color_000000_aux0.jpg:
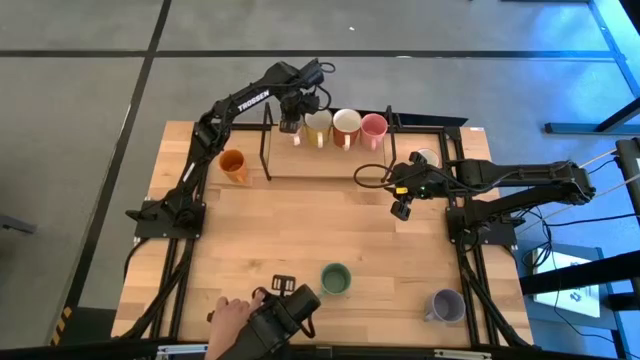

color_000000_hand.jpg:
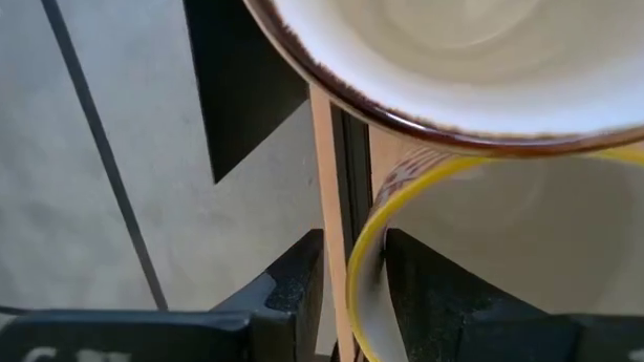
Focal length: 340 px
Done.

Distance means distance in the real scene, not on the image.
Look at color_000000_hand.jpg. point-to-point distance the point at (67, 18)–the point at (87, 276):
1.17 m
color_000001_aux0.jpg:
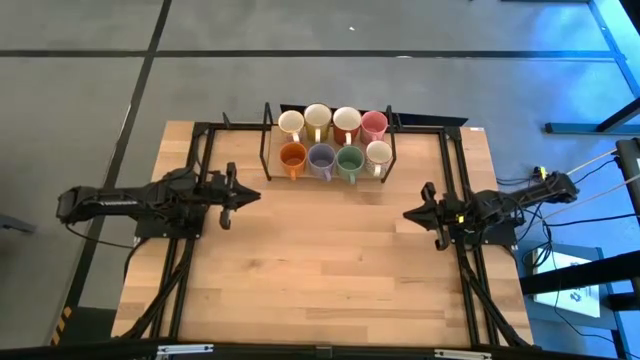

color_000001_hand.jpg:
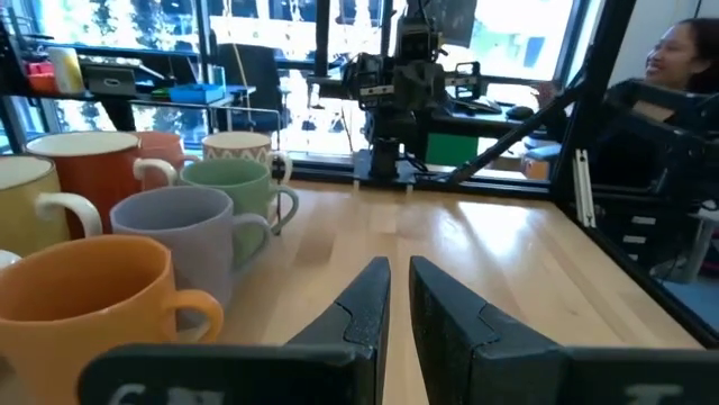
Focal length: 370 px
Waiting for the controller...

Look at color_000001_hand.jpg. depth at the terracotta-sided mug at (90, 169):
0.33 m
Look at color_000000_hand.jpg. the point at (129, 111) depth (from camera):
1.22 m
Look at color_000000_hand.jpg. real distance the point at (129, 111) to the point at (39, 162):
0.60 m
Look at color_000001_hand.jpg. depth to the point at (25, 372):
0.18 m
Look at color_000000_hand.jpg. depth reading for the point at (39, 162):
1.45 m
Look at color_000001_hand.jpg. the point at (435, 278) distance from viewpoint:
0.09 m
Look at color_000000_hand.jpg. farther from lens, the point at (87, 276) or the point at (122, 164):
The point at (87, 276)
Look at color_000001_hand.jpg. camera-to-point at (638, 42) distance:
2.52 m
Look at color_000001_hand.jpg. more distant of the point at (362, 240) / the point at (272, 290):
The point at (362, 240)
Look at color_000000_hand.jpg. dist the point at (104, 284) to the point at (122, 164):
0.71 m
